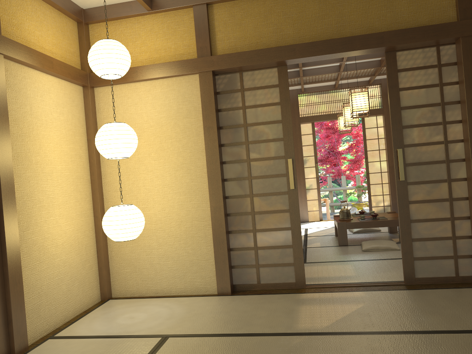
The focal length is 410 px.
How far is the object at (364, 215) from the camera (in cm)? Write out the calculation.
Edges: (351, 215), (378, 215)
True span ≈ 44.9 cm
Span in the image = 378 − 351 = 27 px
Depth = focal length × true span / span in the image = 410 × 44.9 / 27 = 681.8 cm
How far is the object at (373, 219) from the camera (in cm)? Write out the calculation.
Edges: (357, 219), (387, 218)
True span ≈ 44.6 cm
Span in the image = √((387 − 357)² + (219 − 218)²) = 30 px
Depth = focal length × true span / span in the image = 410 × 44.6 / 30 = 609.5 cm
